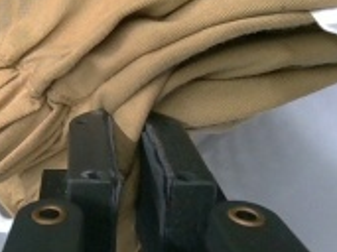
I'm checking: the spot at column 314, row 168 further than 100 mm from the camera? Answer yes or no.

Yes.

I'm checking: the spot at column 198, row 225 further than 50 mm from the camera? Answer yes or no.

Yes.

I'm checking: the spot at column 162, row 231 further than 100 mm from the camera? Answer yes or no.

No.

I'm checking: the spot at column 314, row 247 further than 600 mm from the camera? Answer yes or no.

No.

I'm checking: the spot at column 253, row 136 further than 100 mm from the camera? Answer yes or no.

Yes.

